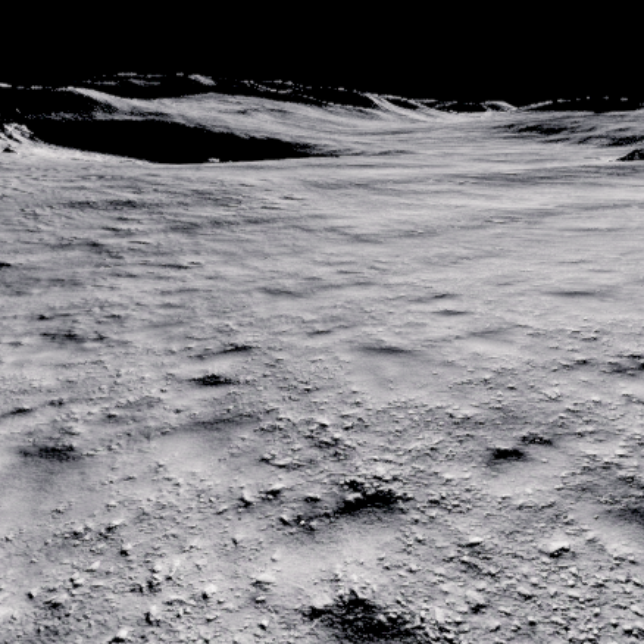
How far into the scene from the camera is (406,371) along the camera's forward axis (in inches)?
241

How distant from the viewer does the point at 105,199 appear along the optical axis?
2464 cm

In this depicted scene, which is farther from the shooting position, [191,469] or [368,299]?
[368,299]

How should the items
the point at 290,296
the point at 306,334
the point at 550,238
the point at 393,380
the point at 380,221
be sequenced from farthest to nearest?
the point at 380,221 > the point at 550,238 > the point at 290,296 > the point at 306,334 > the point at 393,380

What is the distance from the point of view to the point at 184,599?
342 cm

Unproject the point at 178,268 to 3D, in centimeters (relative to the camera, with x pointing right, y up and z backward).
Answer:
(-379, 149, -1319)

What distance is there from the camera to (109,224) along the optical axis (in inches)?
766

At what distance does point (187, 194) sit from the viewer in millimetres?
26166

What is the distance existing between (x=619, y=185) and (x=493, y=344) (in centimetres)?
2919

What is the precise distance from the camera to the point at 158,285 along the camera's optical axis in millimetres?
11665

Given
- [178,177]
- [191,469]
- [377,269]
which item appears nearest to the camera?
[191,469]

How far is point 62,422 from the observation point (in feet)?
19.8

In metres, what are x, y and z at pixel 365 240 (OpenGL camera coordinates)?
(1.50, 2.74, -15.43)

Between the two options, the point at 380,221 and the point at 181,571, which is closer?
the point at 181,571

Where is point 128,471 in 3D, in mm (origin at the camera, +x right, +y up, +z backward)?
(-1843, -1434, -4912)

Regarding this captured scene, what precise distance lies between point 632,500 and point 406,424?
215cm

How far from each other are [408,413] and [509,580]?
2.23 meters

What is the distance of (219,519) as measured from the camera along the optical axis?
4096 millimetres

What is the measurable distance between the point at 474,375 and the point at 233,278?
7475mm

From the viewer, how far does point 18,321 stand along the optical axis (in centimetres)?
992

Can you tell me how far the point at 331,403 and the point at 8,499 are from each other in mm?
3158

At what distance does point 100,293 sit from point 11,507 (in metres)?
7.50

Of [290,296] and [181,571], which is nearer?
[181,571]
